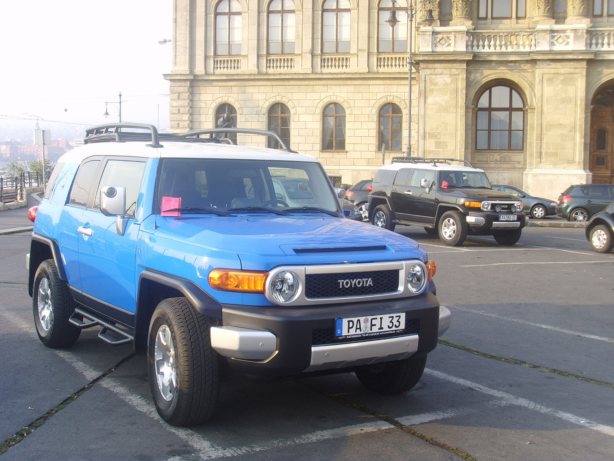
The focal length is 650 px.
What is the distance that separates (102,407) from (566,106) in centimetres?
2954

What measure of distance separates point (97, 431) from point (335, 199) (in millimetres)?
2699

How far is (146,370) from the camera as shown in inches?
220

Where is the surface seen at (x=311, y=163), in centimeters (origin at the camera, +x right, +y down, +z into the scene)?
(4, -59, 580)

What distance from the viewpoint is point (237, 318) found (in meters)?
3.85

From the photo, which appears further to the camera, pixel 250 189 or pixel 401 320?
pixel 250 189

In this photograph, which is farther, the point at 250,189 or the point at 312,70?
the point at 312,70

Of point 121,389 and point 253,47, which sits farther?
point 253,47

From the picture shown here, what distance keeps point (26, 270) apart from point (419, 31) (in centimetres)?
2572

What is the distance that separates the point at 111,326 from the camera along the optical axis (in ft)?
17.4

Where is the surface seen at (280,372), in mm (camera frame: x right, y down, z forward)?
(-158, 842, 3880)

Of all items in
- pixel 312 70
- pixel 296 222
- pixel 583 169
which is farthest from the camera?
pixel 312 70

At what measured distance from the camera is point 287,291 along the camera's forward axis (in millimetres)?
3941

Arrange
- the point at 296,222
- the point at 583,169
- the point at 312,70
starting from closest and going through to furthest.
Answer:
the point at 296,222
the point at 583,169
the point at 312,70

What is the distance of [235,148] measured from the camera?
218 inches

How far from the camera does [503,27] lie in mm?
32733

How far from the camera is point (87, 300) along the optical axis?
558cm

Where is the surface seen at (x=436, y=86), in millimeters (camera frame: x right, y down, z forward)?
(6179, -6835, 31053)

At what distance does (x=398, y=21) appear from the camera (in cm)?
3516

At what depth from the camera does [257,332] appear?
3.79m

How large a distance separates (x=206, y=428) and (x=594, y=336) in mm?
4673

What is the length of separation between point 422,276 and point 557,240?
1409 cm

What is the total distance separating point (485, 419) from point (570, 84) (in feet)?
94.6
